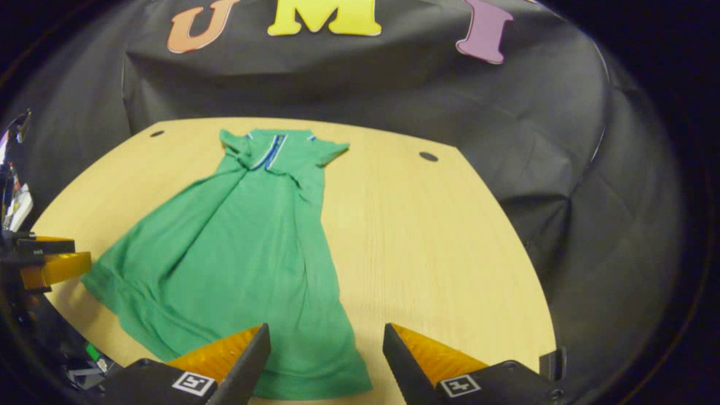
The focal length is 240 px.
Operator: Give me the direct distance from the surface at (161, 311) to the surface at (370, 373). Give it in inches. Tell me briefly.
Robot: About 9.4 inches, straight-line.
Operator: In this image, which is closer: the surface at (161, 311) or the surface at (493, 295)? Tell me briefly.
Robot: The surface at (161, 311) is in front.
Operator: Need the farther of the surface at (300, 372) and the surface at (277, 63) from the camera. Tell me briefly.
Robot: I'd go with the surface at (277, 63).
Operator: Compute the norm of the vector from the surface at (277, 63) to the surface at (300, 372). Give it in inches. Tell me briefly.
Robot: Around 32.2 inches, point to point.
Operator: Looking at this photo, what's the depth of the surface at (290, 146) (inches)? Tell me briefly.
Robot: I'd estimate 18.7 inches.
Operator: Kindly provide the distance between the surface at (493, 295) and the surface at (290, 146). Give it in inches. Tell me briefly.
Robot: I'd say 19.4 inches.
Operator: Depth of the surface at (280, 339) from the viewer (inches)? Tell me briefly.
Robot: Approximately 7.1 inches.
